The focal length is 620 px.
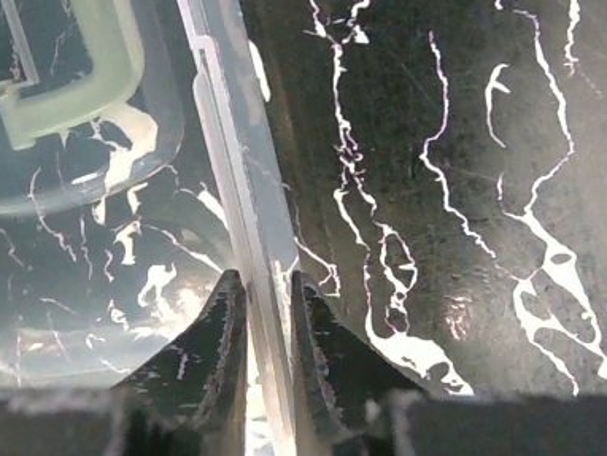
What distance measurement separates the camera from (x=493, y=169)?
0.216 metres

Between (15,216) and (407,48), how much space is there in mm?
168

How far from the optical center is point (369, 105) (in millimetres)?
216

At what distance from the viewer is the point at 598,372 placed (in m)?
0.232

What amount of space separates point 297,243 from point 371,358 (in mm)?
142

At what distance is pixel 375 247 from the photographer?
23.0cm

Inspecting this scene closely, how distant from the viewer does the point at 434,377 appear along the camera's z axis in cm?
24.2

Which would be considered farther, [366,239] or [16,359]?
[16,359]

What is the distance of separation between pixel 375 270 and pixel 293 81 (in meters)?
0.075

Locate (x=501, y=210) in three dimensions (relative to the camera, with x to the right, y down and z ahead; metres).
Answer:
(0.069, -0.006, 0.220)

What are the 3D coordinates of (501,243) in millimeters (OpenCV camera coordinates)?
(70, 5, 223)

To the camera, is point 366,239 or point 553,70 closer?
point 553,70

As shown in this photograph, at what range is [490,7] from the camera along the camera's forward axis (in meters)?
0.201

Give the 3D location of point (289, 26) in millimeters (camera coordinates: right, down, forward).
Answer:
(-5, -69, 212)

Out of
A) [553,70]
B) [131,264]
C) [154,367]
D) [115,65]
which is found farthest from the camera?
[131,264]

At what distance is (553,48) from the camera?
0.201 metres

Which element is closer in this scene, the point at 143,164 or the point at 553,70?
the point at 553,70

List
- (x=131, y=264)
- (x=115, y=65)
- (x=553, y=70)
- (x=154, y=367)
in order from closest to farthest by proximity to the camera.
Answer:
1. (x=154, y=367)
2. (x=553, y=70)
3. (x=115, y=65)
4. (x=131, y=264)

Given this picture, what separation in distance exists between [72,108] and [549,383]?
0.679ft

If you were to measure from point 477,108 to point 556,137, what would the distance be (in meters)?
0.028

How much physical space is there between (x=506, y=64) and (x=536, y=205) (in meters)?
0.050

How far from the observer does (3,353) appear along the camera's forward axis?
0.270 m

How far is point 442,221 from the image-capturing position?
0.224 metres
